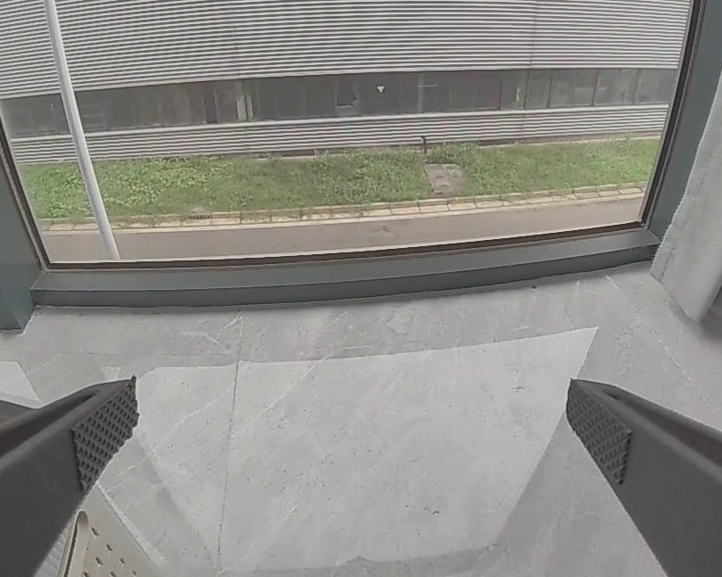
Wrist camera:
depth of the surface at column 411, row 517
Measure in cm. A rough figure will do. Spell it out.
Sixty-four centimetres
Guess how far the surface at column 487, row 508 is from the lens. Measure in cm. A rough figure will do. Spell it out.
Sixty-four centimetres
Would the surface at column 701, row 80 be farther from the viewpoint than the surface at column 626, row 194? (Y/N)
N
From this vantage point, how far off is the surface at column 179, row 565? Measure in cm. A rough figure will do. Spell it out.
Fifty-seven centimetres
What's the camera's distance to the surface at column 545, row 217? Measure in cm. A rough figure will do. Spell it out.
One hundred one centimetres
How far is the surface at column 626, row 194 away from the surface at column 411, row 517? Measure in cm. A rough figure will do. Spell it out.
Eighty-five centimetres
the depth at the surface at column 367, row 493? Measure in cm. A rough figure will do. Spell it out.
Sixty-six centimetres
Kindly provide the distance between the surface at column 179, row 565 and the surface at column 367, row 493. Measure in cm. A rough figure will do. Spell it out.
Twenty-seven centimetres
